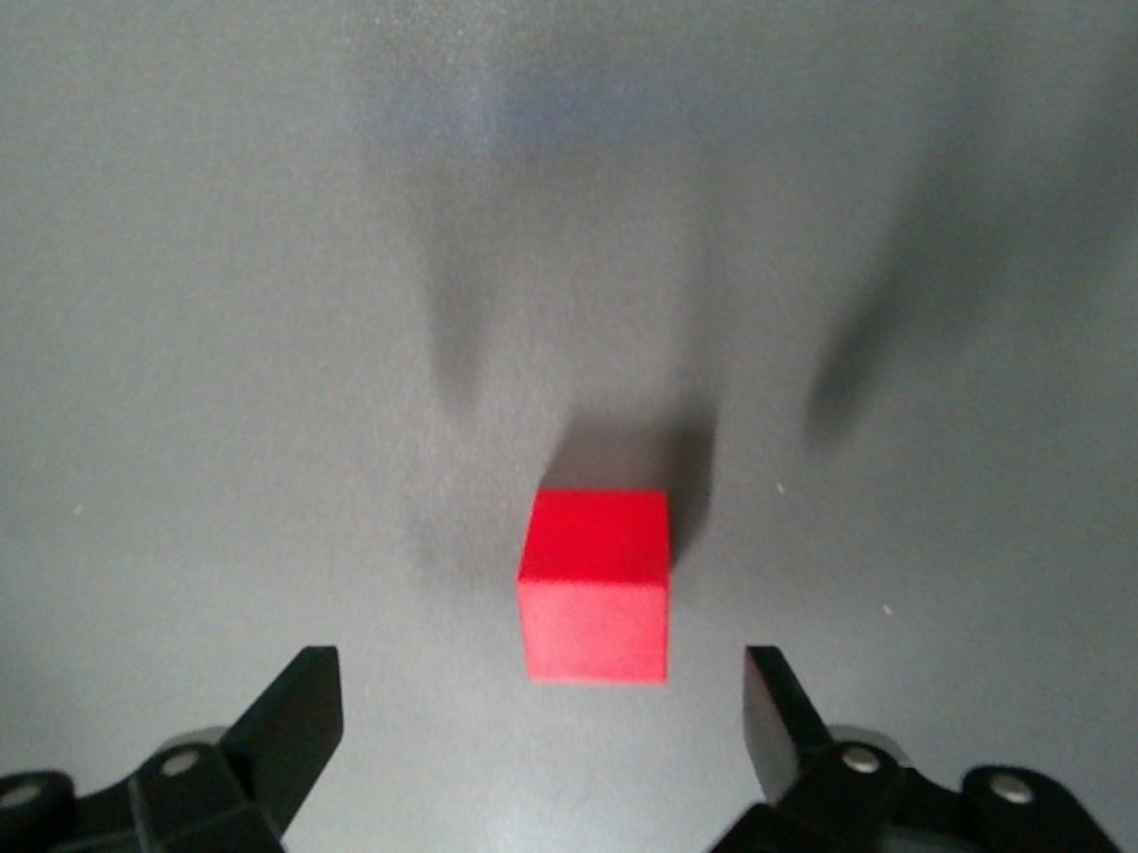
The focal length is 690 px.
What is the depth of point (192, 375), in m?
0.180
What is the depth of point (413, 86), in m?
0.138
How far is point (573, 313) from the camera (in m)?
0.162
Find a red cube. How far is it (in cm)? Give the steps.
Pixel: (594, 573)
Edges: (593, 491), (593, 681)
Span in pixels = 681 − 491 = 190 px
True span ≈ 4.9 cm
Depth = focal length × true span / span in pixels = 690 × 4.9 / 190 = 17.8 cm
